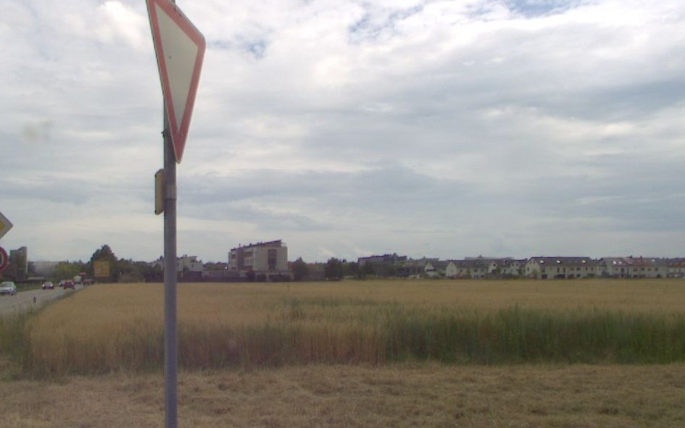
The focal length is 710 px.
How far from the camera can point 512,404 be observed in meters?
9.68

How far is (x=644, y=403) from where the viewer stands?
10269mm

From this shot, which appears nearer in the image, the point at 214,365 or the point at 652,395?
the point at 652,395

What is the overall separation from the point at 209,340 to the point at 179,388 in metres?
2.50

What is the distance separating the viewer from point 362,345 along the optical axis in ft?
45.6

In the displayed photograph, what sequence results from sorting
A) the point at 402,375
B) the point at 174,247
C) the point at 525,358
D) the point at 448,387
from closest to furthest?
the point at 174,247 → the point at 448,387 → the point at 402,375 → the point at 525,358

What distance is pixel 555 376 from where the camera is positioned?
12668 millimetres

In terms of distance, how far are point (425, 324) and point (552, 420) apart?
20.2 feet

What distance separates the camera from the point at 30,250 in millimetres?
15031

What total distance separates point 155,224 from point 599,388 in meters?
9.82

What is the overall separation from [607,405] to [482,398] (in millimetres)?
1518

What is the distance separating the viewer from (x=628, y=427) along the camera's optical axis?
850 cm

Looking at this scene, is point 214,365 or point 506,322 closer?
point 214,365

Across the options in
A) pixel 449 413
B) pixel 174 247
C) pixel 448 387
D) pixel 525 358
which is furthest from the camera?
pixel 525 358

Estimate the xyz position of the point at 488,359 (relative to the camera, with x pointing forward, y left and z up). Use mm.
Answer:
(14437, -2776, -2746)

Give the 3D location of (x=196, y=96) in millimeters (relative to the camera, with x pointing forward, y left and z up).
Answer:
(3608, 748, 579)

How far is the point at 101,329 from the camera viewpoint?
1367 centimetres

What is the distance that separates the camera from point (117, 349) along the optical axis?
1170 cm

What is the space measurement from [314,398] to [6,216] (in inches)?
356

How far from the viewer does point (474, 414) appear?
349 inches

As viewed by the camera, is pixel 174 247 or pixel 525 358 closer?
pixel 174 247

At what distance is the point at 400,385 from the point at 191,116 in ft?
26.7

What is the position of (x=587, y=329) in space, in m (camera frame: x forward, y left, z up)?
(15.97, -5.01, -2.37)
